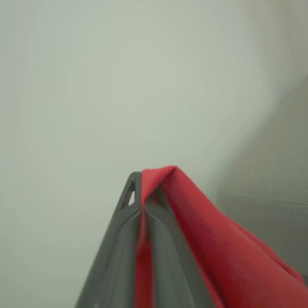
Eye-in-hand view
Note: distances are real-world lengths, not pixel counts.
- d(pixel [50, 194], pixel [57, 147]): 0.136 m
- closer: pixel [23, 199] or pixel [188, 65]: Pixel [23, 199]
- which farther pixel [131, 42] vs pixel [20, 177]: Pixel [131, 42]
